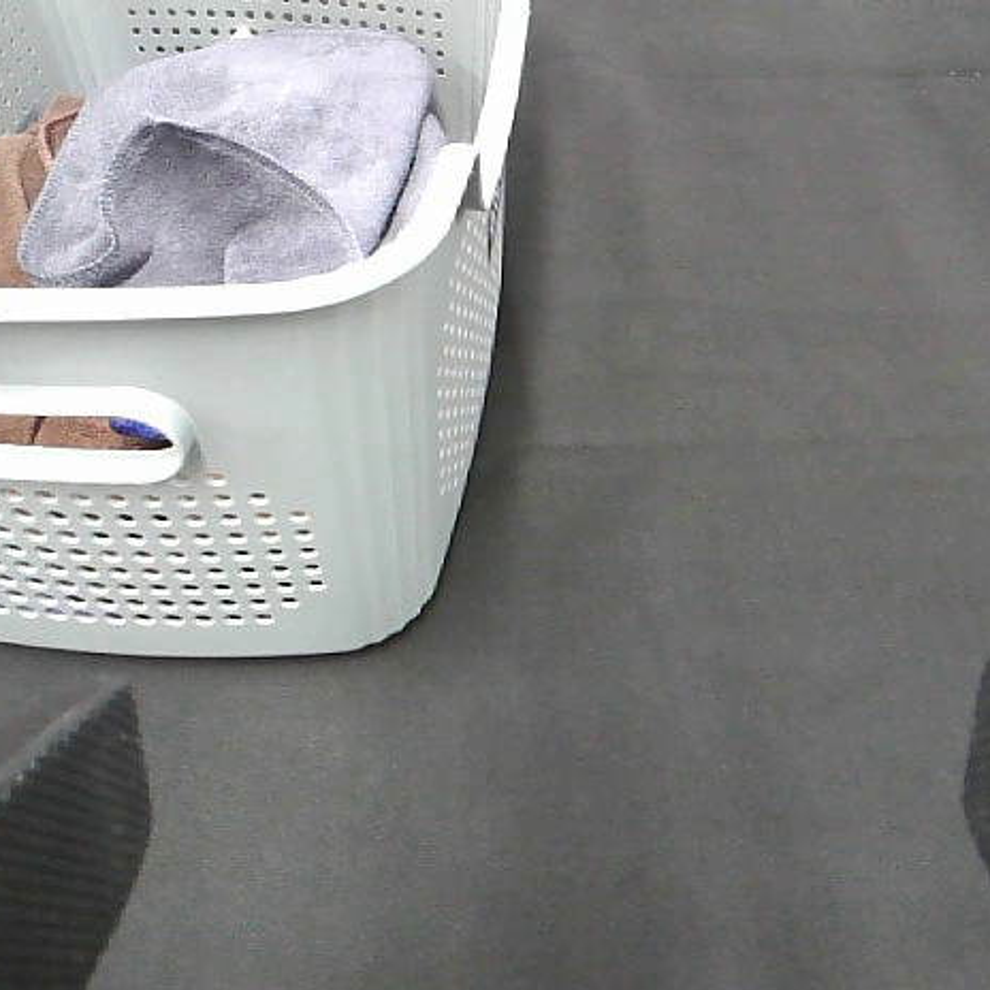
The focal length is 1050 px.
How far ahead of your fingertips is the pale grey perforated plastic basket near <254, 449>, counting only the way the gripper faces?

0.176 m.

